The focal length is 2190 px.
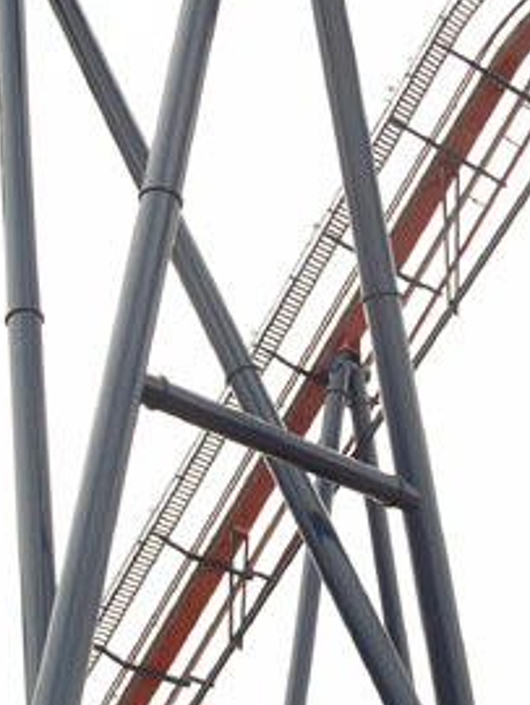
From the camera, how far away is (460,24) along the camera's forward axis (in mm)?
23388

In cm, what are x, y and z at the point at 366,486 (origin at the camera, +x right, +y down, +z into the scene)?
(75, 99, 1617)

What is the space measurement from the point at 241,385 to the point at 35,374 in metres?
1.69

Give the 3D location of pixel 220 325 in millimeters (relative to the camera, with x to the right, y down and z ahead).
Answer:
(-360, -223, 17814)

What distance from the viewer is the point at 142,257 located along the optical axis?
15371mm

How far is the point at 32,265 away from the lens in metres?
18.1

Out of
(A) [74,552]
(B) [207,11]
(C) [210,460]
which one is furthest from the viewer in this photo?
(C) [210,460]

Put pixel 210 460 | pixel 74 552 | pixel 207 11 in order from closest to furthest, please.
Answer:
pixel 74 552 < pixel 207 11 < pixel 210 460

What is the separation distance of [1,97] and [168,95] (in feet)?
11.3

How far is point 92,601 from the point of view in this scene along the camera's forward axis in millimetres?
13796

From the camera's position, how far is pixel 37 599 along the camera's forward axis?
55.5 feet

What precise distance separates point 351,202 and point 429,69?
6.60 m

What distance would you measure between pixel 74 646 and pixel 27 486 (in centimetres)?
365

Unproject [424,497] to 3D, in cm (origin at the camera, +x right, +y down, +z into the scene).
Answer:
(120, 109, 1644)

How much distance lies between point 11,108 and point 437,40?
6151 mm

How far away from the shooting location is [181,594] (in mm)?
23415

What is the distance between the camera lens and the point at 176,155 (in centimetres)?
1582

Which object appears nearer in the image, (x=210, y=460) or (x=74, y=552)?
(x=74, y=552)

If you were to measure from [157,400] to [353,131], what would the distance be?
10.7ft

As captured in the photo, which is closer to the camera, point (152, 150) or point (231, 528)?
point (152, 150)

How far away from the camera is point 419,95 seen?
23.5 meters

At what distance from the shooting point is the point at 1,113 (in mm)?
19060

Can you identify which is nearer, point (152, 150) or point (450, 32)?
point (152, 150)
